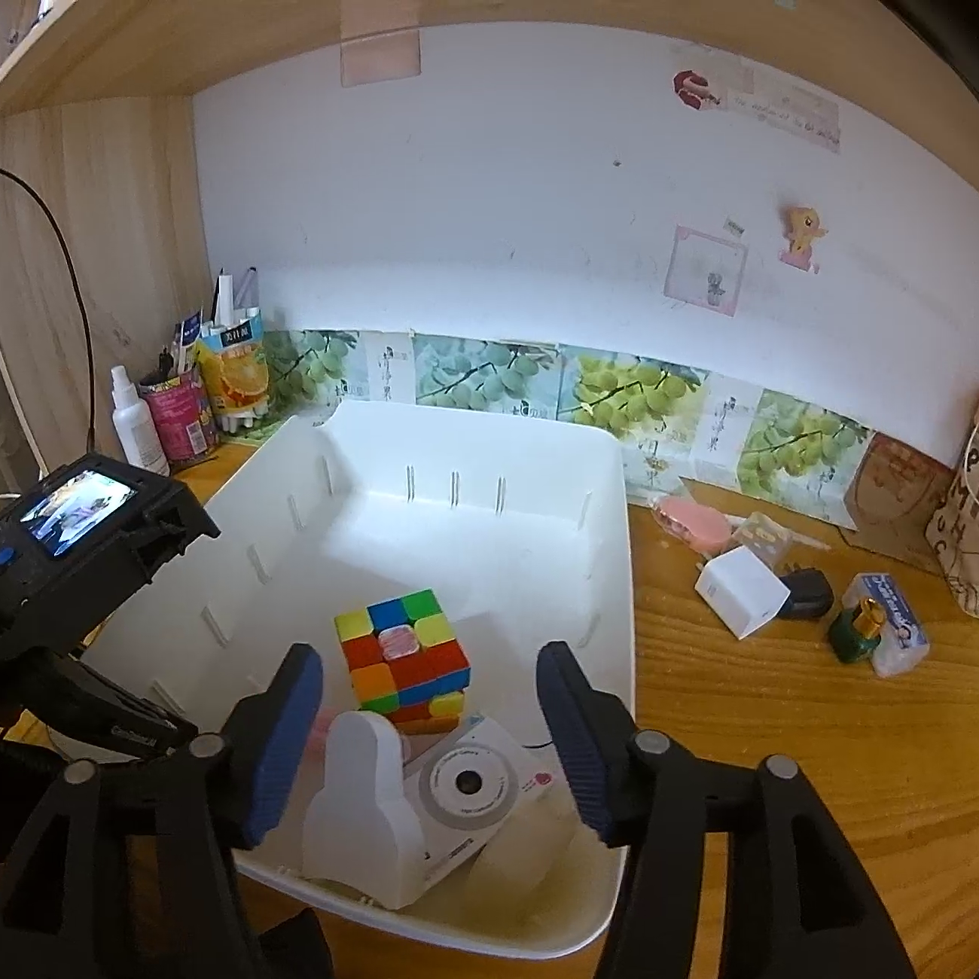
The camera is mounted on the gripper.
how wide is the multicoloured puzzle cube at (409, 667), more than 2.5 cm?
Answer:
yes
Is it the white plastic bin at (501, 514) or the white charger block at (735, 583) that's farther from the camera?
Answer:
The white plastic bin is deeper.
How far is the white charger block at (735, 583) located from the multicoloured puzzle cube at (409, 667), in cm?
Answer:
roughly 23.2 cm
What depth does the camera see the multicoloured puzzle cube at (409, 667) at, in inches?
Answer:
The camera is 8.3 in from the multicoloured puzzle cube at (409, 667).
